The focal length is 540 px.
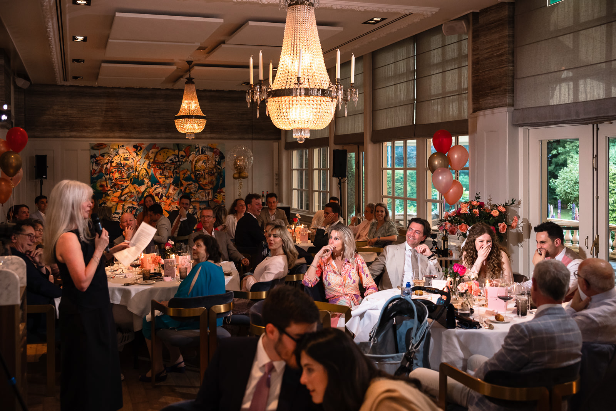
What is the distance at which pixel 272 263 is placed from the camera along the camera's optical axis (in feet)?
16.8

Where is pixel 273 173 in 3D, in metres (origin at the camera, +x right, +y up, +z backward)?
(-0.93, 0.86, -14.32)

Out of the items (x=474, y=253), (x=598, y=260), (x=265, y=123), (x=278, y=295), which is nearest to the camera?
(x=278, y=295)

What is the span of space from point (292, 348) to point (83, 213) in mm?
1729

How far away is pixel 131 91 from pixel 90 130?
4.32 ft

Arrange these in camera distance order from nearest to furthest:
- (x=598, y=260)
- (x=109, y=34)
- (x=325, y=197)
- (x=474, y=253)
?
1. (x=598, y=260)
2. (x=474, y=253)
3. (x=109, y=34)
4. (x=325, y=197)

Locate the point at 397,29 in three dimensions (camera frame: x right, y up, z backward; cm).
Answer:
(125, 246, -750)

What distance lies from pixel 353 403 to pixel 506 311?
8.60 feet

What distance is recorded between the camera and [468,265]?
491 centimetres

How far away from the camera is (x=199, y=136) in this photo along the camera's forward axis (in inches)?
531

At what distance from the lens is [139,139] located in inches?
512

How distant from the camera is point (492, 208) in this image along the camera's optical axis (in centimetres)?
631

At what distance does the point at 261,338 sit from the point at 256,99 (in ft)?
9.16

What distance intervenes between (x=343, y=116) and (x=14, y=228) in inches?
347

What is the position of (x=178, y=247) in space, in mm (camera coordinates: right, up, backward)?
(-1418, -455, -5867)

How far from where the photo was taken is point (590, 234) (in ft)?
18.7

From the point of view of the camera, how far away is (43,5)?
228 inches

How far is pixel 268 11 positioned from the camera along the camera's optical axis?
21.5ft

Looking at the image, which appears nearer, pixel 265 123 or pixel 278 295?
pixel 278 295

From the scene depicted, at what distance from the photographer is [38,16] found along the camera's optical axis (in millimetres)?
6270

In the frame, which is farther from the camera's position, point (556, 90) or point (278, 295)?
point (556, 90)

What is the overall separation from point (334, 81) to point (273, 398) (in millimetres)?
10096

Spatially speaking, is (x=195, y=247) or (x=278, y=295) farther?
(x=195, y=247)
